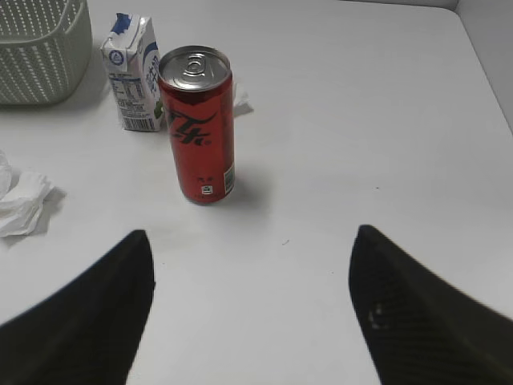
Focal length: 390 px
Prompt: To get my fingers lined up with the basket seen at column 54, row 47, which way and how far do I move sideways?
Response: left by 0.186 m

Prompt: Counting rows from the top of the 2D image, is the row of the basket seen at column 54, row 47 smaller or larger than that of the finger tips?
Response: smaller

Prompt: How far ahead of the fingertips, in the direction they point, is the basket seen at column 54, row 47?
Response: 0.304 m

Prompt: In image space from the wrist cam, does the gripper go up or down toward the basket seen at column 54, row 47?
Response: up

